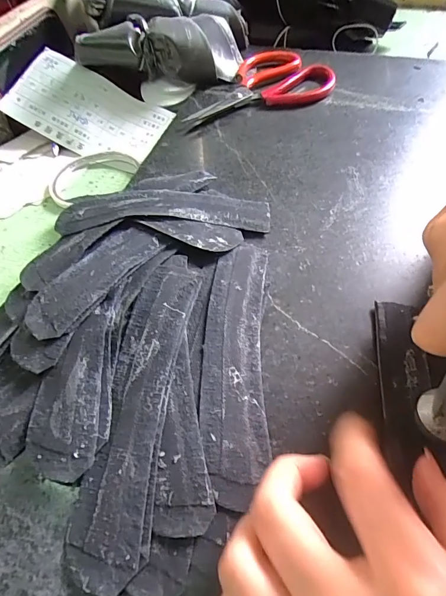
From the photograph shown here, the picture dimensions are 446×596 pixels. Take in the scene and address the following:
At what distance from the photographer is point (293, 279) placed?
10.08 inches

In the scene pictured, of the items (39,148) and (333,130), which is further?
(39,148)

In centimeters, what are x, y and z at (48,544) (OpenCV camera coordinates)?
(-8.1, 11.4, 17.1)

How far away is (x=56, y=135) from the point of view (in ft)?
1.31

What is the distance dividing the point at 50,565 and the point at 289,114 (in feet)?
1.33

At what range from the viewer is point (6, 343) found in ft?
0.74

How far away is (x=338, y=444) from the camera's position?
165 mm

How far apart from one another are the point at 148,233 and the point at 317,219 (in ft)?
0.43

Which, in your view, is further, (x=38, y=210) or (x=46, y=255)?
(x=38, y=210)

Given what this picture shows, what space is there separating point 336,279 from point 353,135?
0.18m

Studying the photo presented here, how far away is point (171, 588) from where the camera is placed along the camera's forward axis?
0.16 meters

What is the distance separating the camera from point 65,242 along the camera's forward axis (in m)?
0.27

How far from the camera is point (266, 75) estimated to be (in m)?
0.42

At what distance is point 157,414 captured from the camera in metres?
0.20

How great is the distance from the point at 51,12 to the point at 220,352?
0.48 metres

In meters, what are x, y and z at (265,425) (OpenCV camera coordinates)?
(0.023, 0.068, 0.197)

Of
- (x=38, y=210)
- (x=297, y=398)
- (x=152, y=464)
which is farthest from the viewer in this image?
(x=38, y=210)

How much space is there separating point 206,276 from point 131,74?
0.30 m

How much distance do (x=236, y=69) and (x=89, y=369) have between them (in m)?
0.38

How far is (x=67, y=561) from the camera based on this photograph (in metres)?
0.17

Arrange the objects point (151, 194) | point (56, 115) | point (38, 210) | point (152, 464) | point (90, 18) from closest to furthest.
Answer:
point (152, 464) → point (151, 194) → point (38, 210) → point (56, 115) → point (90, 18)

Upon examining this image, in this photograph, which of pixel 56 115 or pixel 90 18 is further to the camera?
pixel 90 18

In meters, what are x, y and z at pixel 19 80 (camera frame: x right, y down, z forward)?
(-0.223, -0.238, 0.405)
